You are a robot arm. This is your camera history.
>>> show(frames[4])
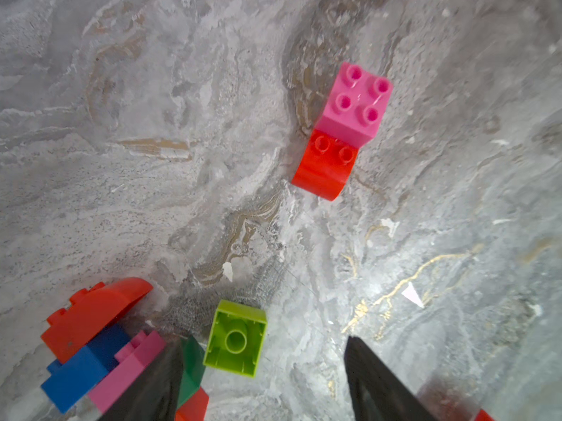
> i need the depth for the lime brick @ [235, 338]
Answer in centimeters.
approximately 14.3 centimeters
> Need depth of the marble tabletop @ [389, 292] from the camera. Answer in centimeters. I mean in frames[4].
approximately 17.2 centimeters
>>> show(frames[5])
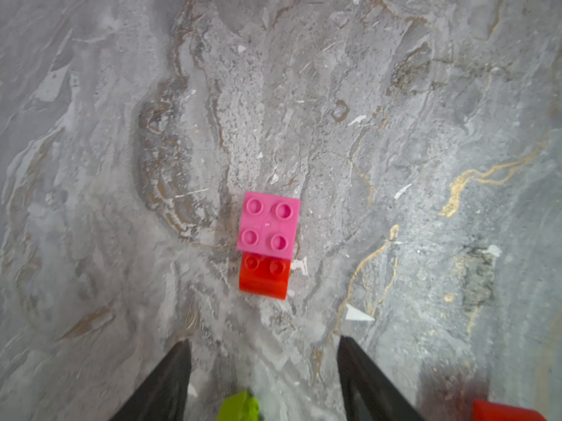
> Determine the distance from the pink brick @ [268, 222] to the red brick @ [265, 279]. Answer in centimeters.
approximately 3.5 centimeters
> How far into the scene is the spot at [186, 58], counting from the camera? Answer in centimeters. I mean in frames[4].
approximately 16.4 centimeters
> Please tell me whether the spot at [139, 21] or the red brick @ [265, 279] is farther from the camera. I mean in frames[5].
the spot at [139, 21]
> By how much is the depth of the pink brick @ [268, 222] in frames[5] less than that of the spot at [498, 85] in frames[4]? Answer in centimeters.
6.4 centimeters
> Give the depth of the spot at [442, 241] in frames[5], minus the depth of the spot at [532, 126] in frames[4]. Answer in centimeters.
-3.3 centimeters
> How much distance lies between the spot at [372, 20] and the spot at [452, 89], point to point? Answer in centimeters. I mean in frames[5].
approximately 6.9 centimeters
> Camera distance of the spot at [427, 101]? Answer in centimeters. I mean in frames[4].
approximately 18.4 centimeters
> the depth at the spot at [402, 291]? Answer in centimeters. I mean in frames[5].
approximately 15.9 centimeters
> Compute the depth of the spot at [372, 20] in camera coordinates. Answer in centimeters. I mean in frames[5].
approximately 17.0 centimeters
